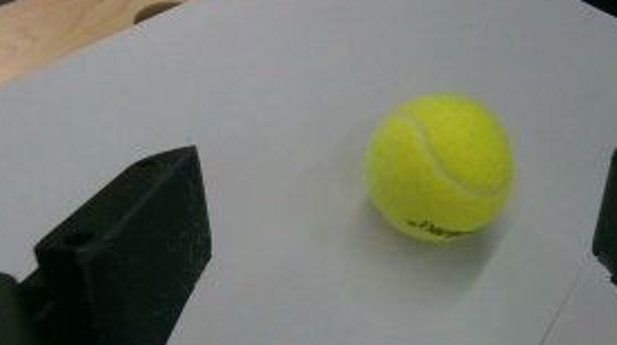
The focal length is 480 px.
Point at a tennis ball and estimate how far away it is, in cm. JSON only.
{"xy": [439, 161], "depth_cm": 18.9}
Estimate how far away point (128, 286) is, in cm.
7.2
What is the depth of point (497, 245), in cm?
24.1
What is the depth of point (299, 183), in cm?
24.6
